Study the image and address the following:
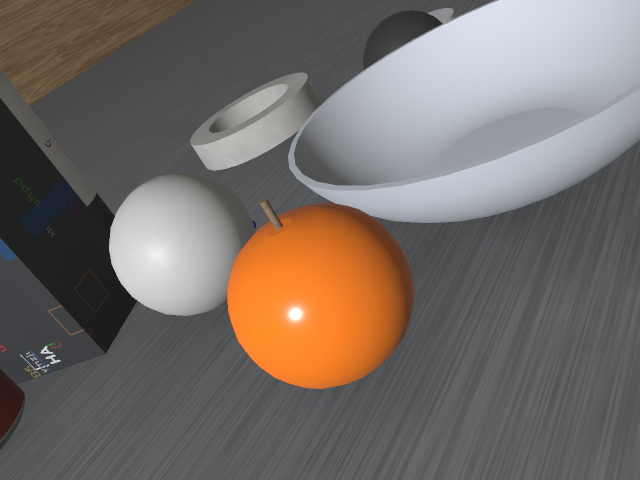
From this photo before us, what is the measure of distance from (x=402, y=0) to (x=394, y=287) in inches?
22.68

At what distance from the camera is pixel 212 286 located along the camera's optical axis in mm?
248

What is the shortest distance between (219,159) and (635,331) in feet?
1.15

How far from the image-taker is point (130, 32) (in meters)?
3.82

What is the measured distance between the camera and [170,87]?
3.322 feet

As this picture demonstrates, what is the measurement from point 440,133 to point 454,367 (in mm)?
160

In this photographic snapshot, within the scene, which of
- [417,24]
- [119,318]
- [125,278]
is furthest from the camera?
[417,24]

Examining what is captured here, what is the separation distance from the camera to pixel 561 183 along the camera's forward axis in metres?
0.19

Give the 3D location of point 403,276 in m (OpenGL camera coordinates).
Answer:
(0.025, -0.011, -0.174)

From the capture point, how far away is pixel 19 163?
0.931ft

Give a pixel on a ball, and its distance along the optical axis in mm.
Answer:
(179,242), 237 mm

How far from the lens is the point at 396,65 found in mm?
317

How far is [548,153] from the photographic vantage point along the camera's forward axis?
0.17 m

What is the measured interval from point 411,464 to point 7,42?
3746 millimetres

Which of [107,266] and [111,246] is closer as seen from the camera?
[111,246]

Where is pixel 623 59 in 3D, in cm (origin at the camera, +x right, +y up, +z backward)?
(13.3, 7.9, -25.3)

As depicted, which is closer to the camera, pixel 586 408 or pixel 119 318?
pixel 586 408

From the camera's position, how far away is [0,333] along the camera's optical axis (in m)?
0.29
